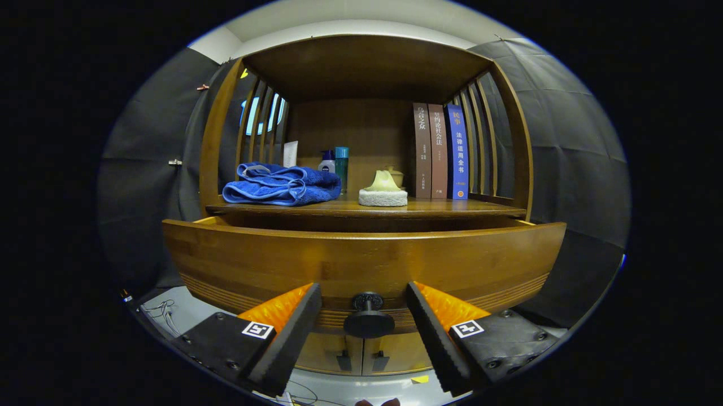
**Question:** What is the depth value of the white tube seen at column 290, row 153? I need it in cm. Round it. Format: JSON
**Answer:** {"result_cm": 47}

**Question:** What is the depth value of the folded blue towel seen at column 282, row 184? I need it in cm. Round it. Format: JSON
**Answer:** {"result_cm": 26}

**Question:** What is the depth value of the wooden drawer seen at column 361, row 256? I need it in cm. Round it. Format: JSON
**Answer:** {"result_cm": 13}

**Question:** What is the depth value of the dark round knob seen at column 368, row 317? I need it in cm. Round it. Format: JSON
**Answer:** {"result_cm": 10}

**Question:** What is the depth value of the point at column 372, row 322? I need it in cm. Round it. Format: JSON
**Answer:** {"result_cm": 10}

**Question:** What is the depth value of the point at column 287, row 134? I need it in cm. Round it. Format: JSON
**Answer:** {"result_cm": 52}

